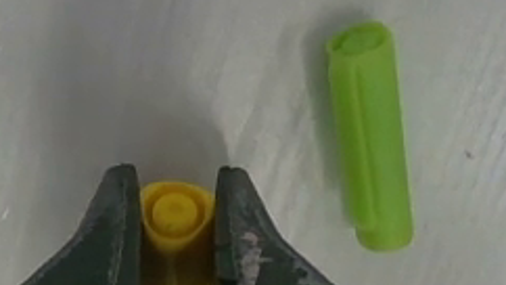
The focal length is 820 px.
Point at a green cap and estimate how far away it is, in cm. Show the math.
Pixel: (364, 91)
Opposite edges: (357, 25), (382, 250)
Apparent span = √((382 − 357)² + (250 − 25)²) = 226 px
True span ≈ 4.2 cm
Distance from the camera = focal length × true span / apparent span = 820 × 4.2 / 226 = 15.2 cm
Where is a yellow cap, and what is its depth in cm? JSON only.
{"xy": [174, 208], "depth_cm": 13.6}
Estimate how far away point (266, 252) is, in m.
0.102
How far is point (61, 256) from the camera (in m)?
0.101
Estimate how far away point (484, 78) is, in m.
0.155
